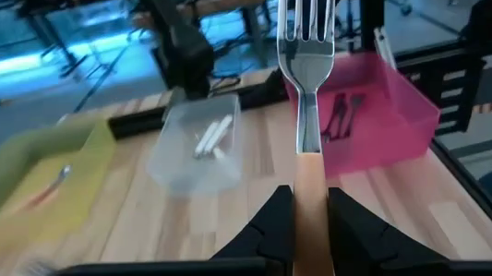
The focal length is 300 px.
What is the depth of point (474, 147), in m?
1.570
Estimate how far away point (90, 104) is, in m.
2.897
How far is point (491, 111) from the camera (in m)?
1.734
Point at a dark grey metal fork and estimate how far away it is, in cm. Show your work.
Position in the image: (305, 54)
Endpoints: (280, 66), (333, 67)
Apparent size = √((333 − 280)² + (67 − 66)²) = 53 px
Actual size ≈ 2.1 cm
Depth = focal length × actual size ÷ apparent size = 300 × 2.1 ÷ 53 = 11.9 cm
